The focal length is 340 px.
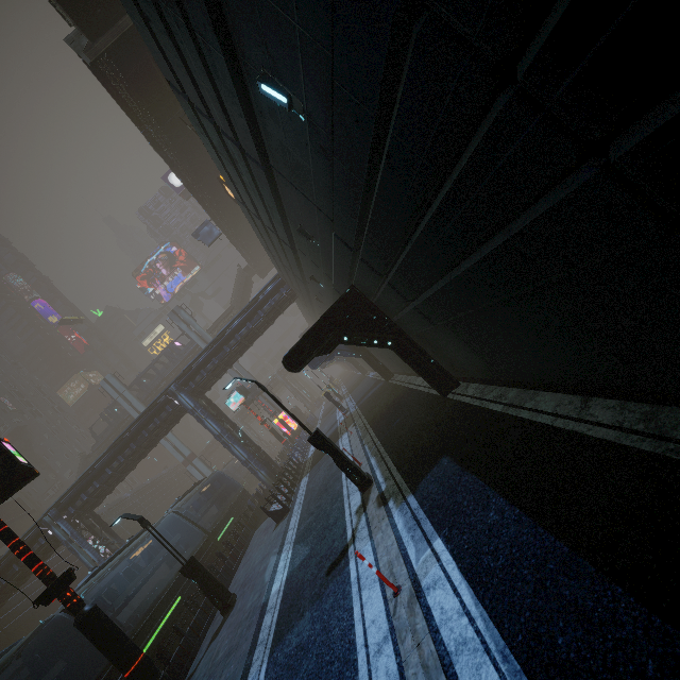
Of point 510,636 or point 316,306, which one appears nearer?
point 510,636

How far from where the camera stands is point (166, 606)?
48.5 feet

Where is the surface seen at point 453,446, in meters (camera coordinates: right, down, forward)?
(2.79, 2.63, 8.38)

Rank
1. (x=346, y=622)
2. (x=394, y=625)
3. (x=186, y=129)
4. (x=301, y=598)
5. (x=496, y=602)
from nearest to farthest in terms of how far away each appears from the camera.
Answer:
(x=496, y=602) → (x=394, y=625) → (x=346, y=622) → (x=301, y=598) → (x=186, y=129)

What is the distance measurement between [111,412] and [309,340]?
175 ft

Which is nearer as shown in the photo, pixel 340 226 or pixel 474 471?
pixel 474 471

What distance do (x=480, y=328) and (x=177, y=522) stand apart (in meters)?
21.2

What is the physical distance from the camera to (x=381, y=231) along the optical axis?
648 cm

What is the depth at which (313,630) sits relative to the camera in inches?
284

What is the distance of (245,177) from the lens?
1091 cm

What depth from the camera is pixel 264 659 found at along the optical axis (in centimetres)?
805

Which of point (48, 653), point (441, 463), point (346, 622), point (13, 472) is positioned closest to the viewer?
point (346, 622)

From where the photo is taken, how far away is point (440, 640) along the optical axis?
4.55 metres

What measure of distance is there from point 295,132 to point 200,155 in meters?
26.4

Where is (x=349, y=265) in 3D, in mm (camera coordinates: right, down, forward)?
(267, -2217, 10062)

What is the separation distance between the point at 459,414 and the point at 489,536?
14.9 ft

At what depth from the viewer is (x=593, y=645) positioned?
3.14 m

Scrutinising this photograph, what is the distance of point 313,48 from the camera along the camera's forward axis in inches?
167

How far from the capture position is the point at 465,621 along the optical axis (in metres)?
4.42

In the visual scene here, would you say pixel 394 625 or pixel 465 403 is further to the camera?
pixel 465 403

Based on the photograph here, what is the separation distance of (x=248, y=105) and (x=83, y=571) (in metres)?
52.8

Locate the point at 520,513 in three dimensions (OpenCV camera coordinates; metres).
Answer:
(2.67, 2.57, 5.04)

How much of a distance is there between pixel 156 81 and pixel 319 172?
2129 cm
